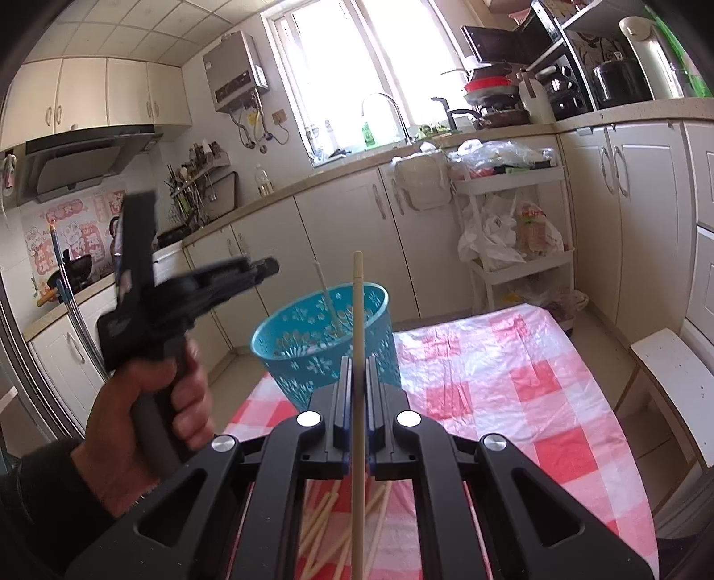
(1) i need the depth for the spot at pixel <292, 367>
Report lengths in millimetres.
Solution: Approximately 197 millimetres
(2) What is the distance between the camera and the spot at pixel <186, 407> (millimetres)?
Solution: Approximately 152 millimetres
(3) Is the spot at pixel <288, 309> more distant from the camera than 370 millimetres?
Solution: No
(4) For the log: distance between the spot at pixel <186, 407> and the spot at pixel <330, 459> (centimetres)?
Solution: Approximately 14.4 centimetres
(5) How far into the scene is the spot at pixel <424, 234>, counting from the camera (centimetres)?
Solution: Approximately 102.7 centimetres
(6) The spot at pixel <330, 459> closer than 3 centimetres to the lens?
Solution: No
